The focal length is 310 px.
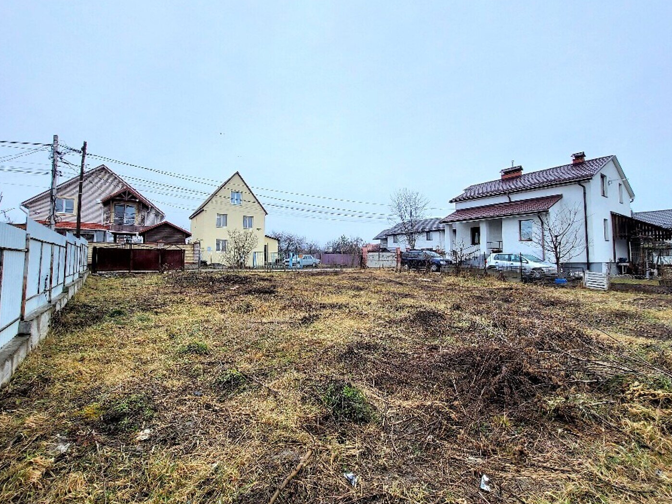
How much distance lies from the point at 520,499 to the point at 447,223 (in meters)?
24.6

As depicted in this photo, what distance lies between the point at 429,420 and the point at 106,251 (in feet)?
66.2

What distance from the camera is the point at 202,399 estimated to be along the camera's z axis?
302 cm

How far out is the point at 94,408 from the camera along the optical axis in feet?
9.14

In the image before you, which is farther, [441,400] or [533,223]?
[533,223]

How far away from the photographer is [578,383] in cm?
321

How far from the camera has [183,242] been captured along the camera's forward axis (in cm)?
3145

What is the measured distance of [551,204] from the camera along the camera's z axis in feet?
61.9

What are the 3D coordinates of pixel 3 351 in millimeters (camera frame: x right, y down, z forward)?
(-3568, 1074, 3430)

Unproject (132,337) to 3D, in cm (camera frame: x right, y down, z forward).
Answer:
(-322, 136, 502)

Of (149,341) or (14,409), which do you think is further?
(149,341)

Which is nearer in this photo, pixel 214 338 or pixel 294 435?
pixel 294 435

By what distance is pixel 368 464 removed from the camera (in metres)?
2.13

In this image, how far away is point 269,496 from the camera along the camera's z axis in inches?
72.7

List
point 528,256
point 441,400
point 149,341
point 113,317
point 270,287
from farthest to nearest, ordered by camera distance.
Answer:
1. point 528,256
2. point 270,287
3. point 113,317
4. point 149,341
5. point 441,400

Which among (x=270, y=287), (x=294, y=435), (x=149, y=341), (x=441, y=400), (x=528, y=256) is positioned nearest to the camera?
(x=294, y=435)

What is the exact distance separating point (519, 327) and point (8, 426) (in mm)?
6565

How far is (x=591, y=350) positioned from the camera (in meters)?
4.12

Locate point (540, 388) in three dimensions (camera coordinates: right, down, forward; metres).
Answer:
(2.08, 1.39, 3.12)

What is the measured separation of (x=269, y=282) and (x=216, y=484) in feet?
41.0

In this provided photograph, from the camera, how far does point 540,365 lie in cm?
356

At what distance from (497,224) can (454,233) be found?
370 cm

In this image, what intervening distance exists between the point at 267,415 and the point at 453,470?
1516mm
